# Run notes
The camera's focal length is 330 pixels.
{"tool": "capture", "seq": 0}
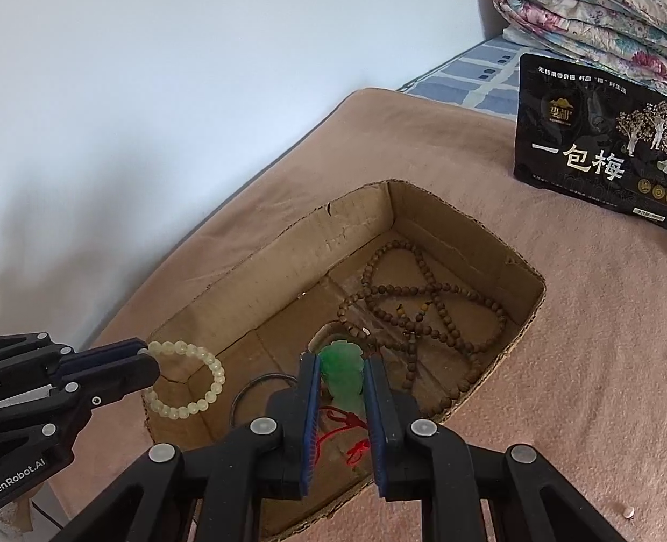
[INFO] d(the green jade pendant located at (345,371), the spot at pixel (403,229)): 204 mm
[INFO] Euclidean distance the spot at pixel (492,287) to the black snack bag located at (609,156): 212 mm
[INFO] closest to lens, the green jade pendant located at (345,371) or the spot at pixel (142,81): the green jade pendant located at (345,371)
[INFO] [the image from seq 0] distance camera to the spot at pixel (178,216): 385 mm
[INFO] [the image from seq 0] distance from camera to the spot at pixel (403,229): 300 mm
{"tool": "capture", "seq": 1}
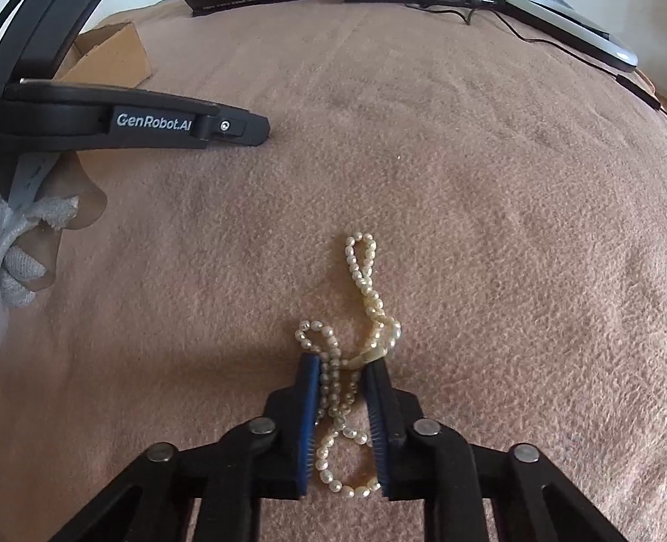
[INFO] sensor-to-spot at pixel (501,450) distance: 101 mm
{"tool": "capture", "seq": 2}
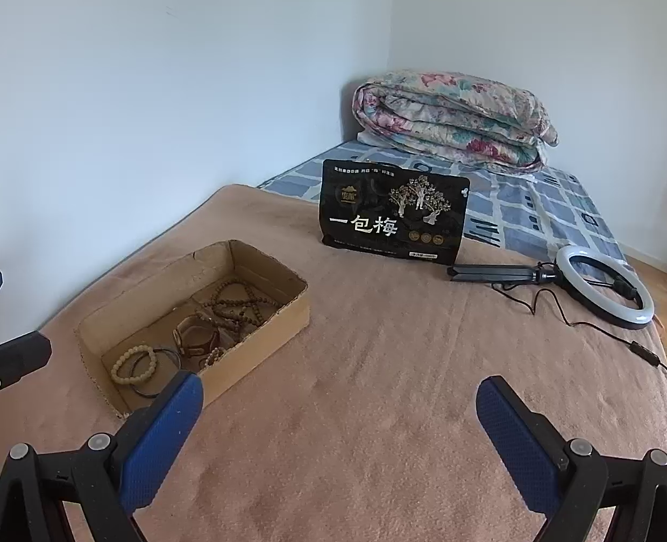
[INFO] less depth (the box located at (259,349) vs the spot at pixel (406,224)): the box located at (259,349)
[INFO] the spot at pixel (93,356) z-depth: 312 mm
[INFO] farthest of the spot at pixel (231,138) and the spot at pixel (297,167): the spot at pixel (297,167)
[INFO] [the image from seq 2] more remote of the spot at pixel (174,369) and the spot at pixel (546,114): the spot at pixel (546,114)
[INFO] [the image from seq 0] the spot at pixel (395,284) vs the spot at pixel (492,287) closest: the spot at pixel (492,287)
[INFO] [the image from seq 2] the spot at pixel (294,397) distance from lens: 331 mm
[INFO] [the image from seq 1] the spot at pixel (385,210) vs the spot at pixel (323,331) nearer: the spot at pixel (323,331)
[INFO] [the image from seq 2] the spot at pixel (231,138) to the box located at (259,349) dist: 553 mm
